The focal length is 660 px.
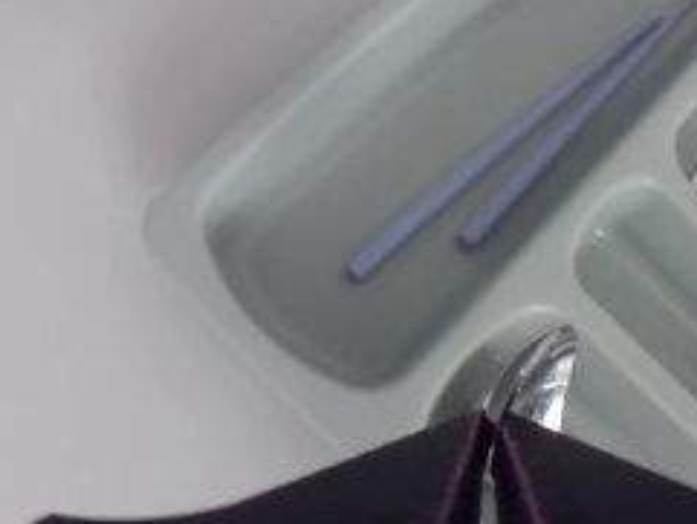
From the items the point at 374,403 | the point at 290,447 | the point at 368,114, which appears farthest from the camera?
the point at 368,114

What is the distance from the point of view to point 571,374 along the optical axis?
0.596ft

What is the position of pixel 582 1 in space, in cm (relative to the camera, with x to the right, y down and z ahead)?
(9.5, -11.2, 25.1)

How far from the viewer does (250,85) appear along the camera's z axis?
226mm

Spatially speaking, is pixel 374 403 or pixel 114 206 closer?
pixel 374 403

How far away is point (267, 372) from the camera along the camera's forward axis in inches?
6.59

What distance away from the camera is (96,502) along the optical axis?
0.185 meters

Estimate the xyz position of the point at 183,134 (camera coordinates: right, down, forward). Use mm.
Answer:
(-58, -43, 219)

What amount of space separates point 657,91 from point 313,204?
4.79 inches

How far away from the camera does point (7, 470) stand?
18.4 cm

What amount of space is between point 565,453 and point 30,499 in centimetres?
17.6

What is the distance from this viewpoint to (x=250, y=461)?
19.3 cm

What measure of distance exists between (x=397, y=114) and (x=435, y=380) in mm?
100

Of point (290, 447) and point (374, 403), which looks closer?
point (374, 403)

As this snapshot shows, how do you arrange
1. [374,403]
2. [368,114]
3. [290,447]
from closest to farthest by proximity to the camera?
[374,403] < [290,447] < [368,114]

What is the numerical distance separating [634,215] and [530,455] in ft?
0.454

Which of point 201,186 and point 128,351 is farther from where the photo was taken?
point 128,351

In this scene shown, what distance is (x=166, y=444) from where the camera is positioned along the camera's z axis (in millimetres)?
192

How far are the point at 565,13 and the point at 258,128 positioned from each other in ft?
0.482

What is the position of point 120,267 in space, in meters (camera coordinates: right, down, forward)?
(-0.075, 0.002, 0.205)

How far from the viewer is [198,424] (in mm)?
195

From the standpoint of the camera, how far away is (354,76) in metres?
0.189

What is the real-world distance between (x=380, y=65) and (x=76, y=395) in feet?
0.457
